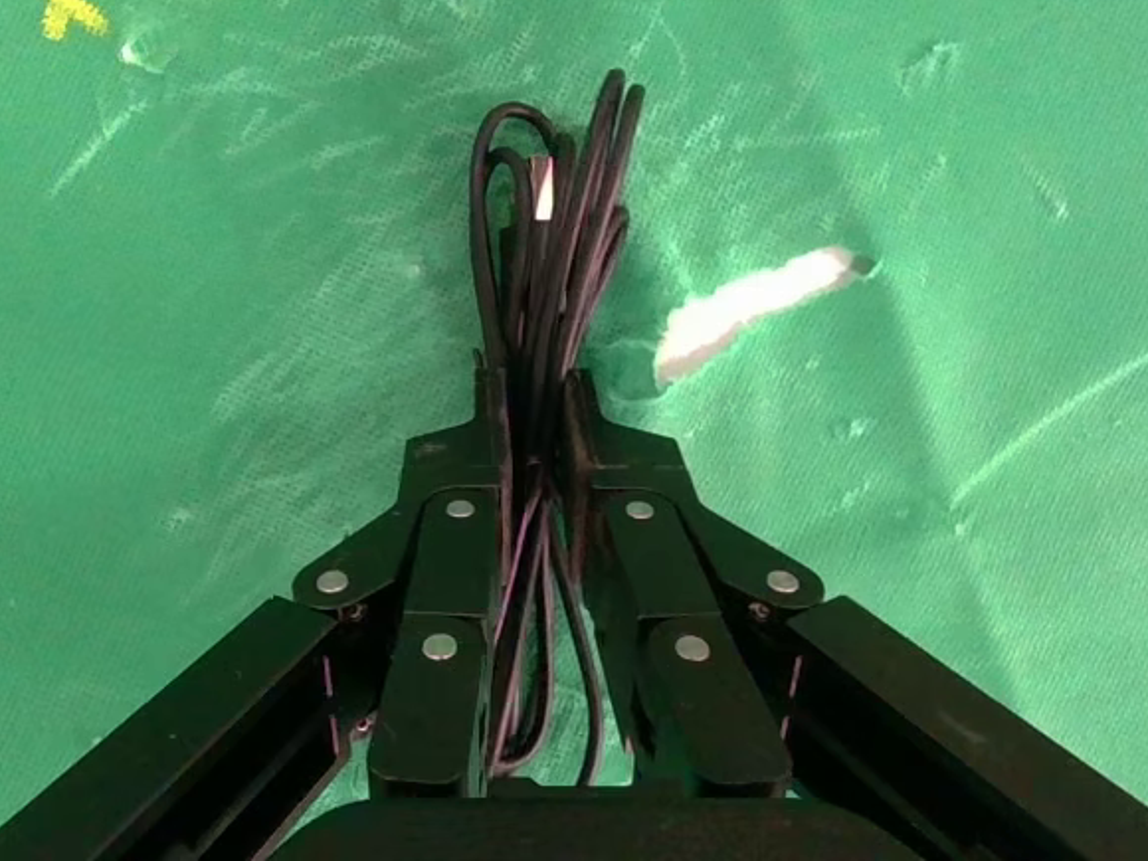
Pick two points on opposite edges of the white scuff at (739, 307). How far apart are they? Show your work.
True size ~ 4.6 cm
Edge pixels: (654, 356), (845, 247)
Size in pixels = sqrt((845 - 654)**2 + (356 - 247)**2) = 220 px
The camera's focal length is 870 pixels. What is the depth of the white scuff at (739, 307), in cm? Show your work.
Depth = focal length * true size / size in pixels = 870 * 4.6 / 220 = 18.2 cm
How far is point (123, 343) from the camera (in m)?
0.16
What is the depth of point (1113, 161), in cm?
18.2
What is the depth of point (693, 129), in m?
0.17
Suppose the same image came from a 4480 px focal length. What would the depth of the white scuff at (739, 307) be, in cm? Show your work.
Depth = focal length * true size / size in pixels = 4480 * 4.6 / 220 = 93.7 cm
